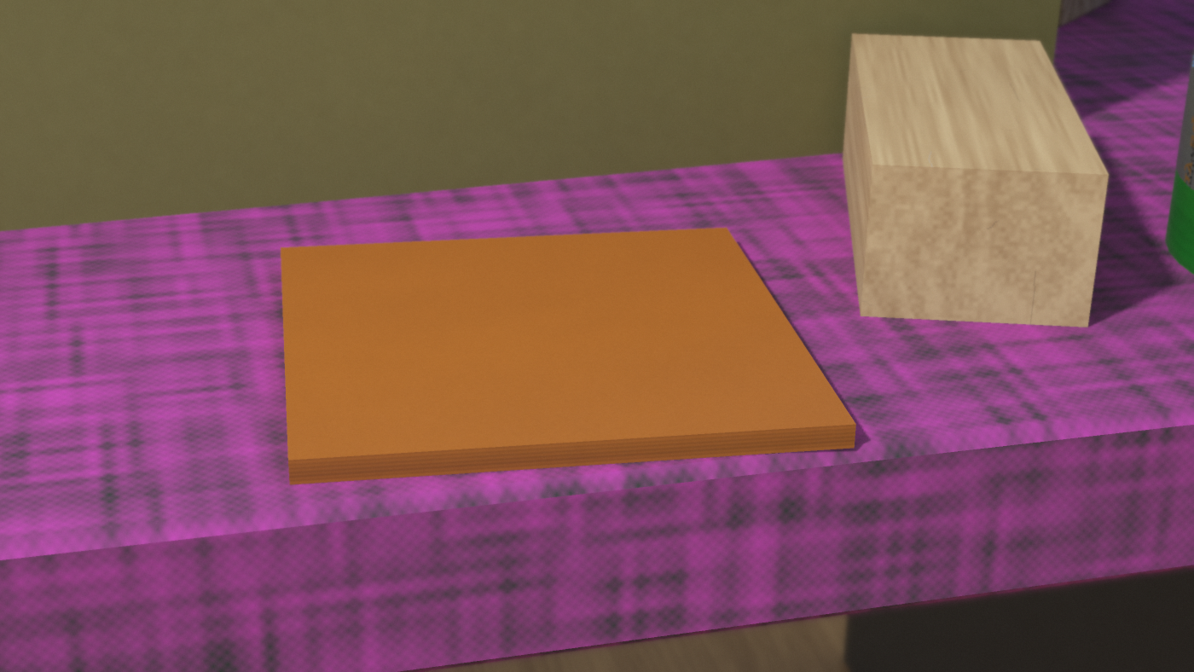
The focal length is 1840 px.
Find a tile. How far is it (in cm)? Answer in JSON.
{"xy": [541, 356], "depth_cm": 29.3}
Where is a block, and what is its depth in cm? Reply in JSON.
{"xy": [969, 182], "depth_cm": 30.8}
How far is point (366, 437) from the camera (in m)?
0.266
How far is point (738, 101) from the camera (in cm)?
38.9
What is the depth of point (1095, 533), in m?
0.292
